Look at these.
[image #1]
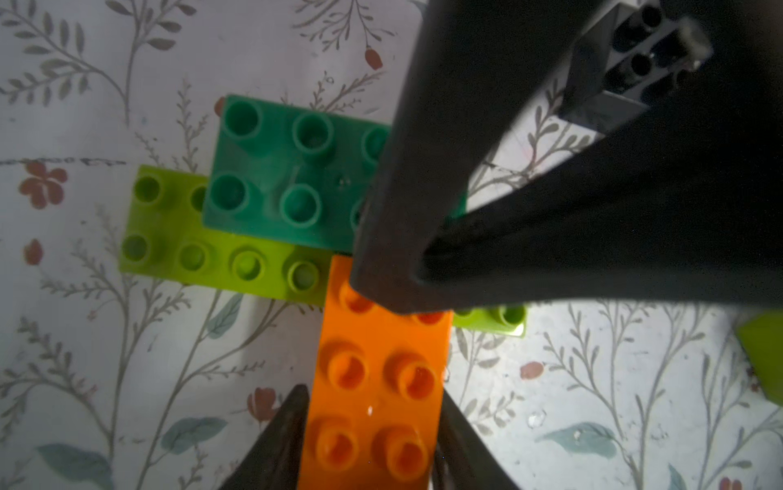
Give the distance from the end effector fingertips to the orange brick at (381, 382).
About 2.9 cm.
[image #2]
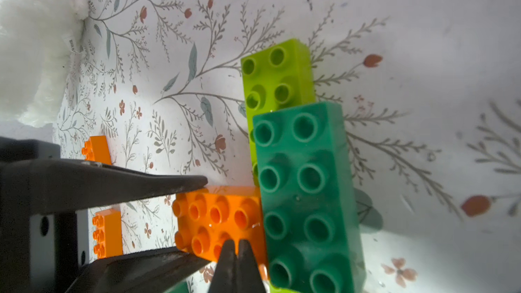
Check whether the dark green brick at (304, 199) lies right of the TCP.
Yes.
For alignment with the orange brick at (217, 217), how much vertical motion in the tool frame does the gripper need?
0.4 cm up.
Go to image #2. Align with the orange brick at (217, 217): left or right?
Left.
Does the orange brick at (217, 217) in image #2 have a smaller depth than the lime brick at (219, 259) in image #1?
No.
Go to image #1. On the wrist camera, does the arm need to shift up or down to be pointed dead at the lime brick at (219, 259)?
Up.
